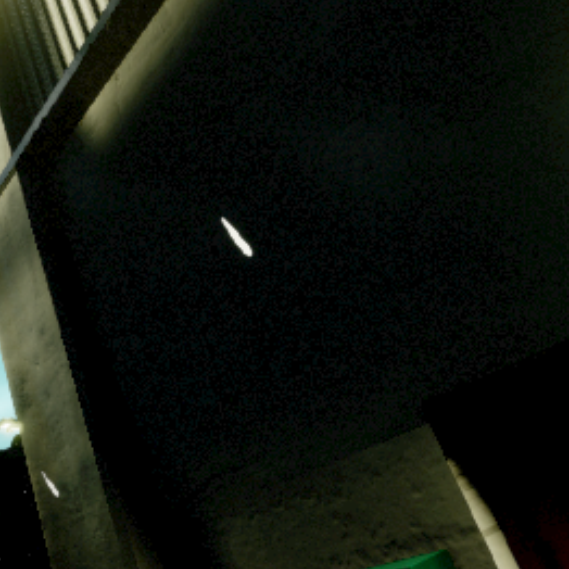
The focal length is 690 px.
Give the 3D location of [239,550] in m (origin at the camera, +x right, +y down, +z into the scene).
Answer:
(-0.25, 1.30, 3.53)

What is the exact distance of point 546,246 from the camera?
2.46 meters

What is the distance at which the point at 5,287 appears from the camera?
4781mm

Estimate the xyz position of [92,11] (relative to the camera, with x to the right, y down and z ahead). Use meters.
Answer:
(-1.25, -1.75, 4.22)

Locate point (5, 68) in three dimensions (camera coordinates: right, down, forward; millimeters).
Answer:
(-2132, -1645, 4908)

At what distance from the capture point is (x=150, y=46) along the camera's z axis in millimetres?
3825

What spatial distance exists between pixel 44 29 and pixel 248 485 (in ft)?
11.2

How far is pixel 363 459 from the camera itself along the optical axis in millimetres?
2995

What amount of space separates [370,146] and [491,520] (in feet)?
4.79

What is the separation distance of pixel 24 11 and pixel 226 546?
395 centimetres

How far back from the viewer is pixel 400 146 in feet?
9.16

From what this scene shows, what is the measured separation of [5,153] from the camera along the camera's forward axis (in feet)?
15.4

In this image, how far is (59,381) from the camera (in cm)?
428

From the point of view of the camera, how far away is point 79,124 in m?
4.39

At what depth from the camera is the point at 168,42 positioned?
12.2 ft
